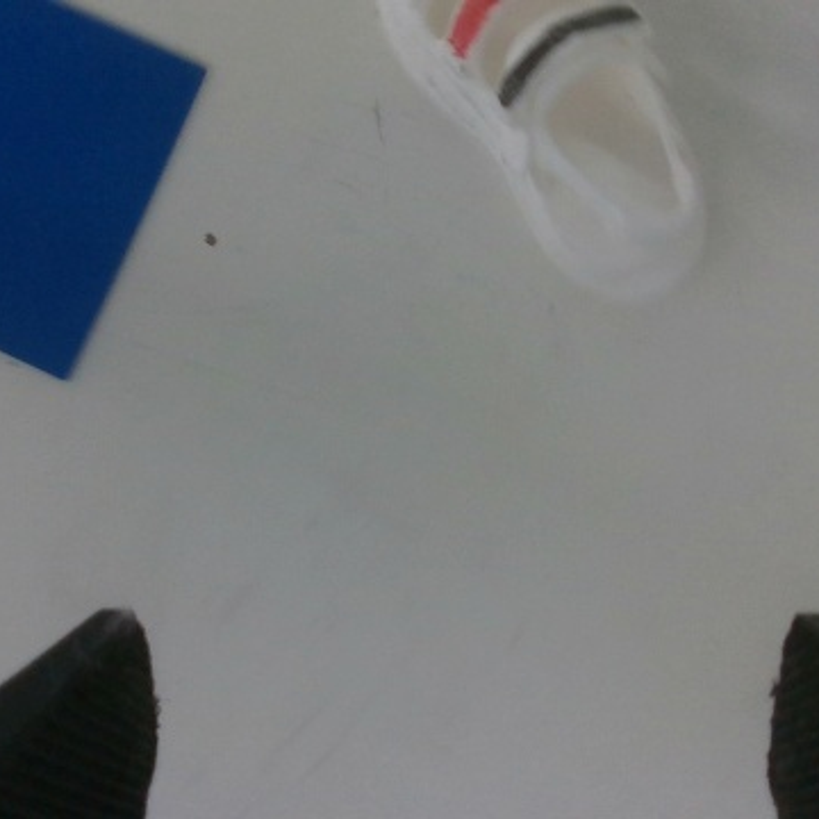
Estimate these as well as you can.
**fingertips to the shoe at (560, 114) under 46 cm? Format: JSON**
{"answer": true}

